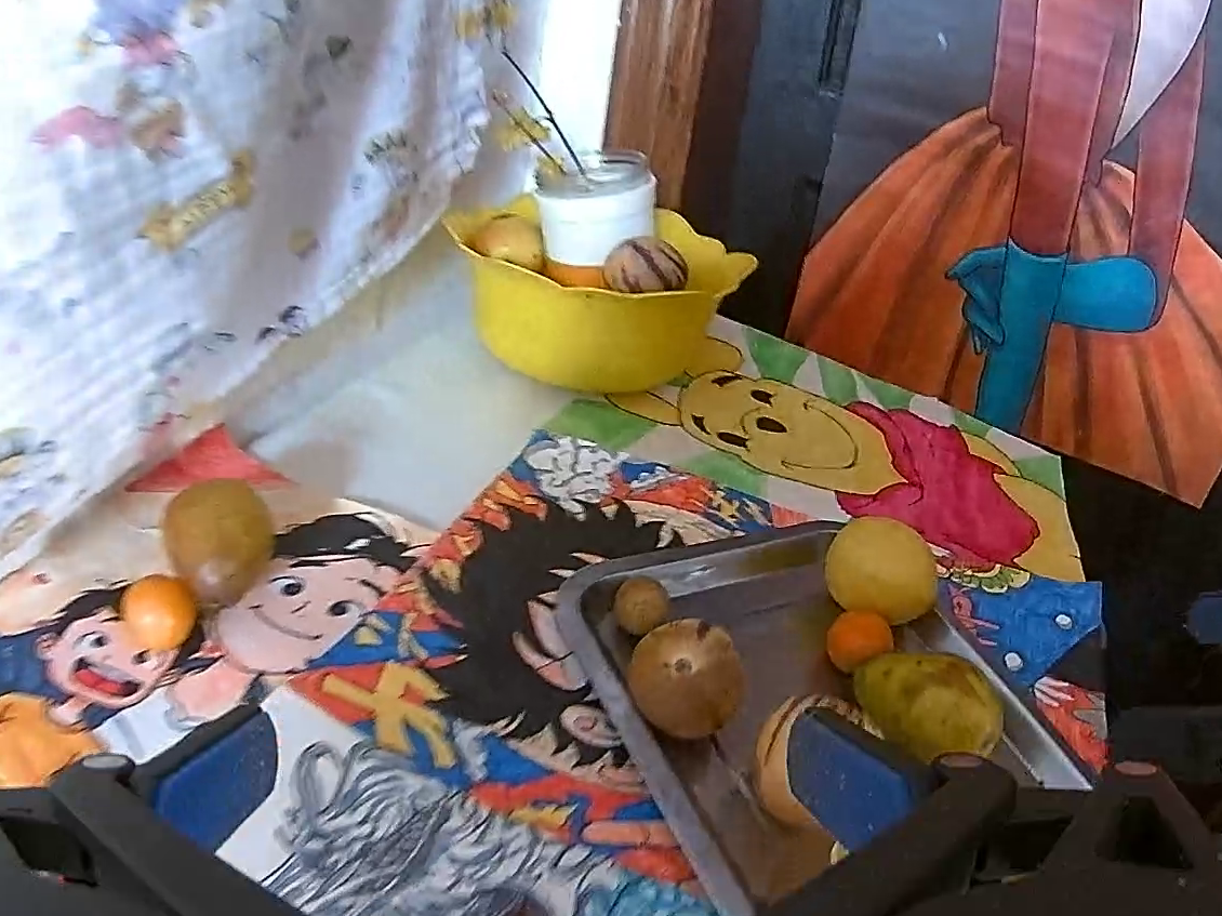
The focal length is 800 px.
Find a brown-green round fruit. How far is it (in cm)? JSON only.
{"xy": [685, 668], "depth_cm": 31.4}
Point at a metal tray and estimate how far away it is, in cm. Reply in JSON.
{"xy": [756, 586], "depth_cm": 41.0}
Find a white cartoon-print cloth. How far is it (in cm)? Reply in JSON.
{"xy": [60, 88], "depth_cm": 21.5}
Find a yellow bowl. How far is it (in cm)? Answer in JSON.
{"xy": [570, 336], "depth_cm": 50.4}
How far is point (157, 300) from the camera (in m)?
0.302
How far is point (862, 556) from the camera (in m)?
0.374
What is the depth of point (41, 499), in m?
0.289
